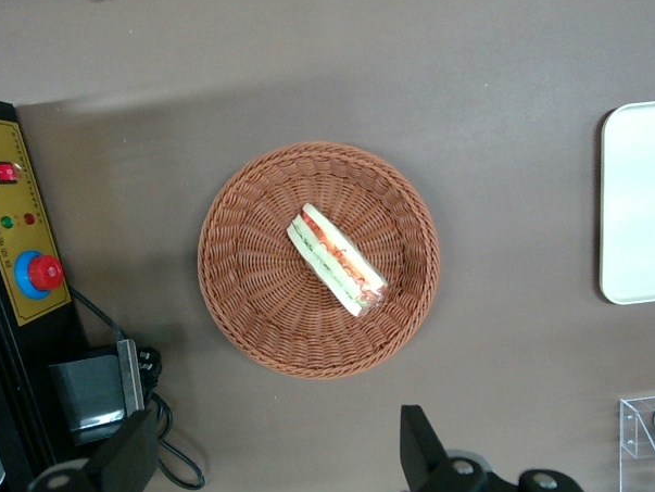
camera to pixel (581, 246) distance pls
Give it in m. Close to 0.560 m.
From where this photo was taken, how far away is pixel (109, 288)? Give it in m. Approximately 0.576 m.
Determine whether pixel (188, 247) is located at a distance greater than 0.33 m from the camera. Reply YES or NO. YES
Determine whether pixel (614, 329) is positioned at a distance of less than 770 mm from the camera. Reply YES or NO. YES
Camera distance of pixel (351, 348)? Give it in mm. 549 mm, roughly.
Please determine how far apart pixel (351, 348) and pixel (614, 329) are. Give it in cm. Around 37.5 cm.
